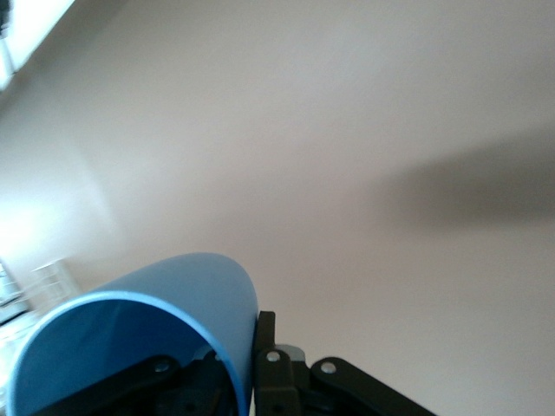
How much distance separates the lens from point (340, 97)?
347mm

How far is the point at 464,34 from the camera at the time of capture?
0.275m

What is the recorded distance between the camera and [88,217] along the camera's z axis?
70.8 centimetres

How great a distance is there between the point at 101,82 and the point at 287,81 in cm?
33.0

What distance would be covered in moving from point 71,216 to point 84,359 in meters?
0.717

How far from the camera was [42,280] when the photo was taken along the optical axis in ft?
3.257

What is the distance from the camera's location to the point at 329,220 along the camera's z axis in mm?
414

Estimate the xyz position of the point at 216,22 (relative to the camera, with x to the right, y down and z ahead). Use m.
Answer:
(-0.073, -0.214, 0.382)

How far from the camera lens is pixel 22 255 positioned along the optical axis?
1.009 metres

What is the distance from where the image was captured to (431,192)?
339 millimetres

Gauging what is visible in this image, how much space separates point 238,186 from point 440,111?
0.267 meters

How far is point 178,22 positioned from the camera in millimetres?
407

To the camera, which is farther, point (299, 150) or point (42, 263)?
point (42, 263)

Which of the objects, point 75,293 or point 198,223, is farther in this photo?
point 75,293

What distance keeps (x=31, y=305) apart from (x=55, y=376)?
128.7cm

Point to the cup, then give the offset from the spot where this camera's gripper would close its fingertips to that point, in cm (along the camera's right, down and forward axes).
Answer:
(173, 299), offset (-2.3, -3.1, -5.7)

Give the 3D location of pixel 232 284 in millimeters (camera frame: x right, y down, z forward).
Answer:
(-21, 33, 148)

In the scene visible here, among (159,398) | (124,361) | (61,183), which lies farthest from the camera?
(61,183)
